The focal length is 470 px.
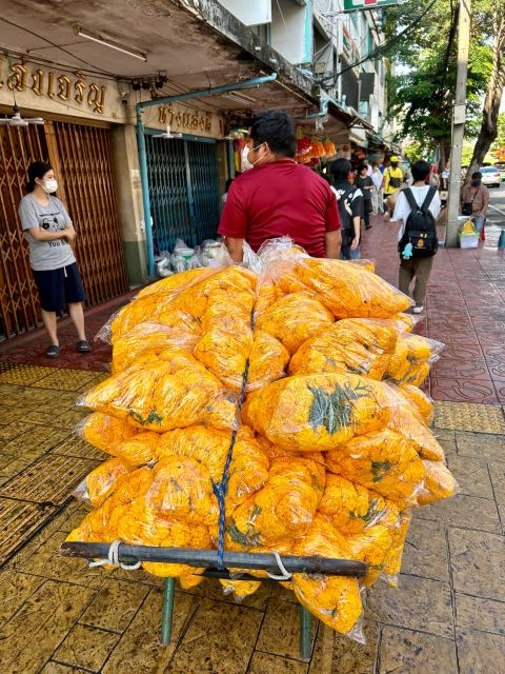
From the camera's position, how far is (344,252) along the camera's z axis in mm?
6539

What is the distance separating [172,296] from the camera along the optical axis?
7.29ft

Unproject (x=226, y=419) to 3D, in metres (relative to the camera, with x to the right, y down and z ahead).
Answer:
(-0.09, 0.29, 1.65)

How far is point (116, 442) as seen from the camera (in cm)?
184

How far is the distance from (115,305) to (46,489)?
4.57m

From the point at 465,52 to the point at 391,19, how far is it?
9.95 m

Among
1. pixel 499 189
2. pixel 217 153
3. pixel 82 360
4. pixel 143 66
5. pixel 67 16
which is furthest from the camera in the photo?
pixel 499 189

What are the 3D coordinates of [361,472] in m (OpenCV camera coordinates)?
(0.36, 0.45, 1.57)

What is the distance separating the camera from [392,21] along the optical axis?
18953 mm

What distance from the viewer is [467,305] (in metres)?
6.58

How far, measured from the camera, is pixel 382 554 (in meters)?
1.61

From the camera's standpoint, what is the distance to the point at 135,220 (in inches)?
304

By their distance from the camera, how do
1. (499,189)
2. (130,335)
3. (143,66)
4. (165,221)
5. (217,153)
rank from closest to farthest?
(130,335), (143,66), (165,221), (217,153), (499,189)

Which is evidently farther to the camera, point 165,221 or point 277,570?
point 165,221

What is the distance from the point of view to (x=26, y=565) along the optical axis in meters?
2.35

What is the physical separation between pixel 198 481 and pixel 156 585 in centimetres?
101

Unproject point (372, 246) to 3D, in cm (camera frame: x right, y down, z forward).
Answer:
(314, -235, 1228)

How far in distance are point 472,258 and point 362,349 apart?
31.0 feet

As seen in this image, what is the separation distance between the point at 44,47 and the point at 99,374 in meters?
3.56

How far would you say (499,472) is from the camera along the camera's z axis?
297cm

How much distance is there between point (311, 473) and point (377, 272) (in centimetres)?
786

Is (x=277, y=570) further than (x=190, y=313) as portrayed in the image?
No

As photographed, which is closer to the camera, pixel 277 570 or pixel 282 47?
pixel 277 570
